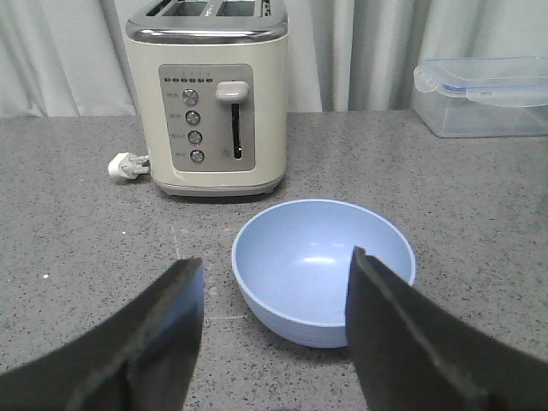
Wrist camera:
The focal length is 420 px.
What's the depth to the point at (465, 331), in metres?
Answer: Its depth is about 0.077 metres.
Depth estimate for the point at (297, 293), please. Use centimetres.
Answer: Maybe 34.2 centimetres.
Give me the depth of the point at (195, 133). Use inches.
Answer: I'd estimate 15.8 inches.
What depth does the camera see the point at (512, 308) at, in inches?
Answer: The point at (512, 308) sits about 13.2 inches away.
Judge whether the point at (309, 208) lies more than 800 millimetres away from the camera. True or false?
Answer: False
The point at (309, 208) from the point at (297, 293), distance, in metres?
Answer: 0.072 metres or so.
